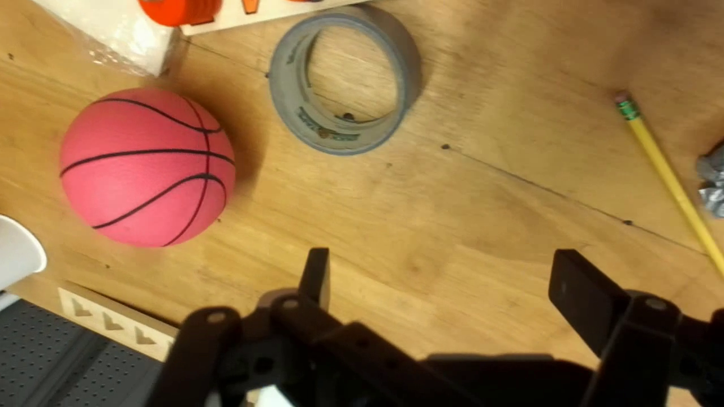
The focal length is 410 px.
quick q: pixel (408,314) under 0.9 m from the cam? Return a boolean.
True

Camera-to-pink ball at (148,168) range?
About 0.275 m.

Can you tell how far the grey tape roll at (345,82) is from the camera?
About 0.307 m.

